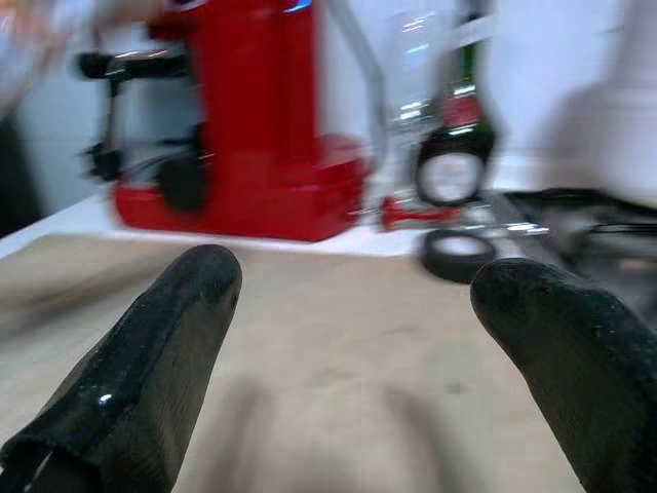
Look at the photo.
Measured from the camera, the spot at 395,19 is 0.377 m away.
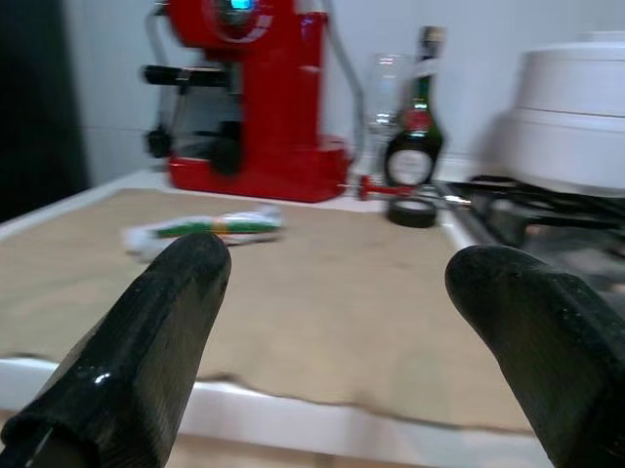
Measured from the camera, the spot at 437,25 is 0.609 m away.
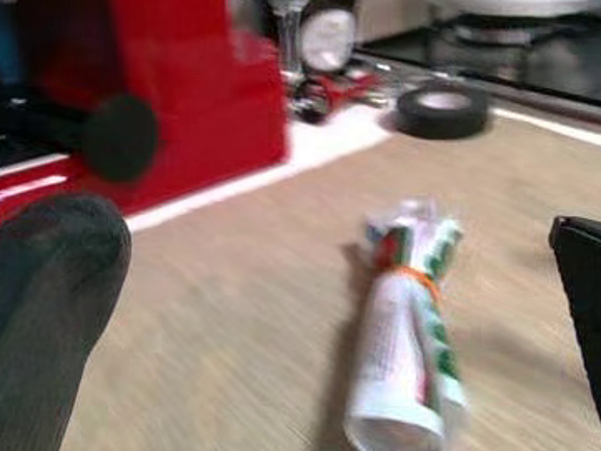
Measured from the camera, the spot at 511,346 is 0.274 m away.
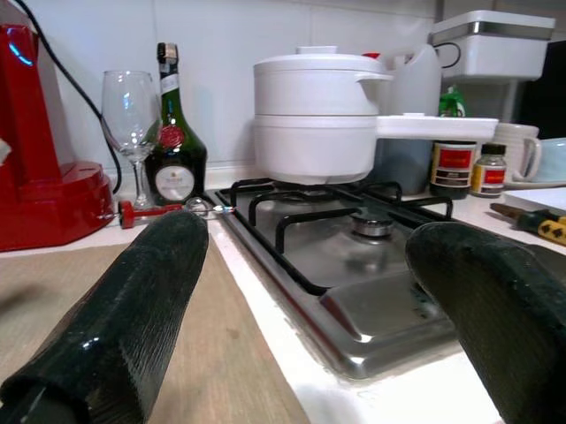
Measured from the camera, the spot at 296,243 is 0.366 m away.
